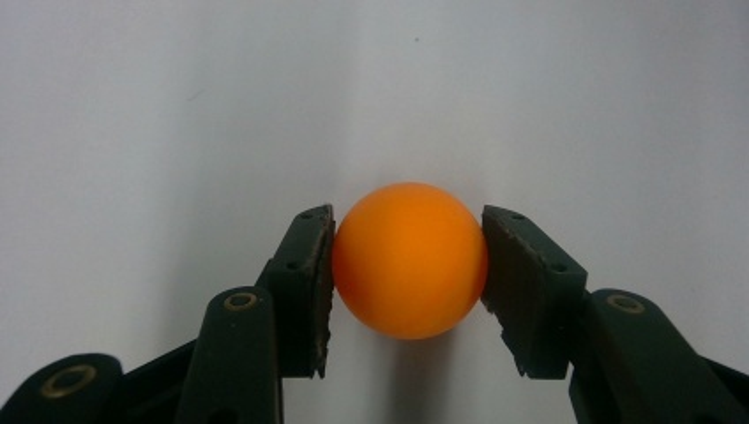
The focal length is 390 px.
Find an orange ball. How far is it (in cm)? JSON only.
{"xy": [408, 246], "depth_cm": 7.4}
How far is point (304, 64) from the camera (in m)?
0.15
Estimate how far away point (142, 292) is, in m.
0.14
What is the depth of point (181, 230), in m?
0.14
